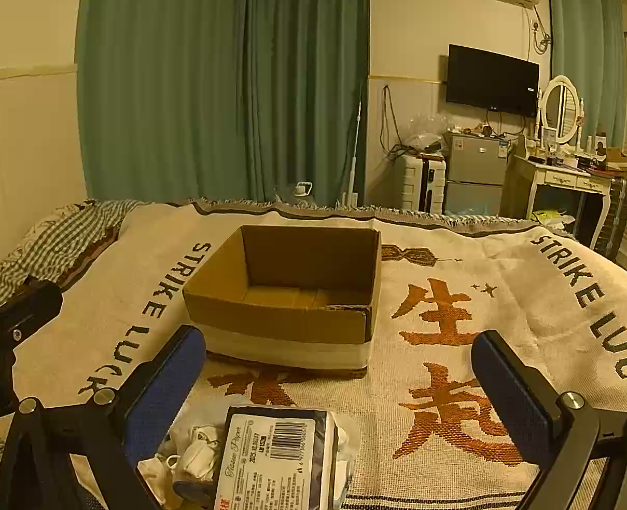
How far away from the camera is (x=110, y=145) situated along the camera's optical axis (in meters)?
1.007

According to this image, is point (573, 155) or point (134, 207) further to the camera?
point (573, 155)

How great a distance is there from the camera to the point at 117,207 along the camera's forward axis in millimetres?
828

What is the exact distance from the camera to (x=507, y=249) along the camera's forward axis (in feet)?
1.821

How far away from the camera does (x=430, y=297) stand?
19.28 inches

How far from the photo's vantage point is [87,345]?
1.269ft

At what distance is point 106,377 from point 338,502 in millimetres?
334

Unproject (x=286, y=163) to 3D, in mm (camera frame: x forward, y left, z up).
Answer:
(2377, 217, 697)

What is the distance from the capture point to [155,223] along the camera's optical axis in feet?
2.227

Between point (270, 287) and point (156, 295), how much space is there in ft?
0.682

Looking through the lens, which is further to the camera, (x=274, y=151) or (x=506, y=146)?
(x=274, y=151)

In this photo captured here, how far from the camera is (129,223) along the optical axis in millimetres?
692

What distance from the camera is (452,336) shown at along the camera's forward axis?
416mm

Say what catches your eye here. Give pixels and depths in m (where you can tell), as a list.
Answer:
- cardboard box [289,298]
- tissue pack [274,480]: 0.187 m

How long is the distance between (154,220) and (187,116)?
107.3 centimetres

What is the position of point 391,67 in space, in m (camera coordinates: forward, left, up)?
(1.915, -0.530, 1.311)

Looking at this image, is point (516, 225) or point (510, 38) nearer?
point (516, 225)

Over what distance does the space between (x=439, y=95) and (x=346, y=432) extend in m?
2.252
